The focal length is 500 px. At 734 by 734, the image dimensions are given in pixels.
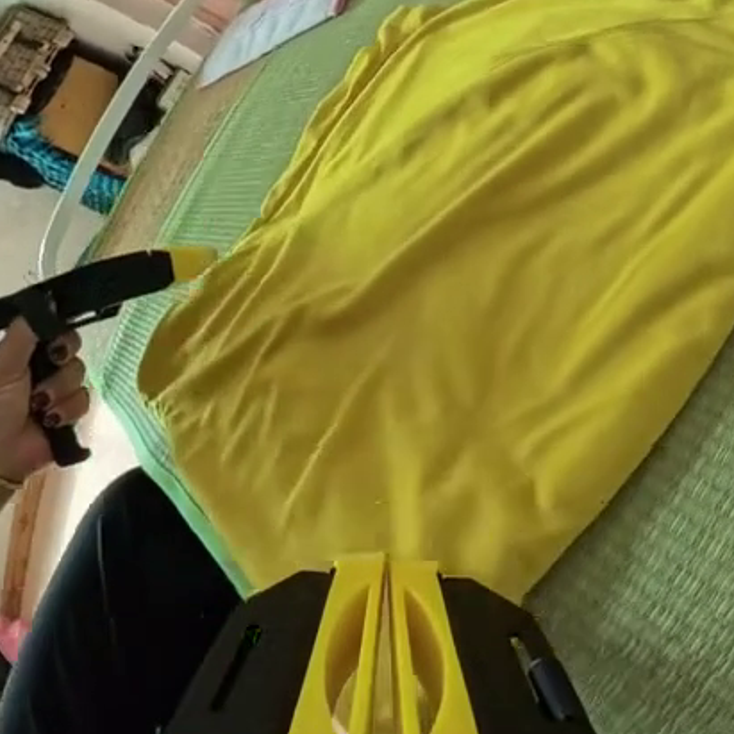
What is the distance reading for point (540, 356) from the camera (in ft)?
0.653

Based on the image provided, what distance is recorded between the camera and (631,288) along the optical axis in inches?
7.33

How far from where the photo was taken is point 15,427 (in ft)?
0.960

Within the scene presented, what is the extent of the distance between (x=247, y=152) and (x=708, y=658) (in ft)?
1.764

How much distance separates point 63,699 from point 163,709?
0.258 feet

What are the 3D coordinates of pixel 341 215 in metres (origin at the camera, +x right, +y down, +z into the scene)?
(-0.016, -0.099, 0.331)

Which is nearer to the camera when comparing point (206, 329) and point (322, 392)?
point (322, 392)

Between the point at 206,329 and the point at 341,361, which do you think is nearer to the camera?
the point at 341,361

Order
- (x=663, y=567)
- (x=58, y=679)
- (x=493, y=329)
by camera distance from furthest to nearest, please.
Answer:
(x=58, y=679)
(x=493, y=329)
(x=663, y=567)

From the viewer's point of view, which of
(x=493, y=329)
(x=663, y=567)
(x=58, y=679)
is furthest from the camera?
(x=58, y=679)

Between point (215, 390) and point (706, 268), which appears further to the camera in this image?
point (215, 390)

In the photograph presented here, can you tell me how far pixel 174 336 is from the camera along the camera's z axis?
0.386 metres

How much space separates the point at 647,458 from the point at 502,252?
0.380 feet

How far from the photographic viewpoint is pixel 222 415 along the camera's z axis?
312 millimetres

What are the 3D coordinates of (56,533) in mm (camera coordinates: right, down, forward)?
(-1654, 731, 2269)

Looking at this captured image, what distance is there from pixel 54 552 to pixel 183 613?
2.511m

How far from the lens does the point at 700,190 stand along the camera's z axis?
18.6 centimetres

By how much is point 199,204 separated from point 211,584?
1.301 feet

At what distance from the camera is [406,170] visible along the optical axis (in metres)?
0.310

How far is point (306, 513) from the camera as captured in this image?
233mm

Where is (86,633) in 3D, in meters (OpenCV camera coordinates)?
(-0.211, 0.174, 0.296)

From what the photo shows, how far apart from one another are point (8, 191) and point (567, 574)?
2.894 meters

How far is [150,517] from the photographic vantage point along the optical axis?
348 millimetres
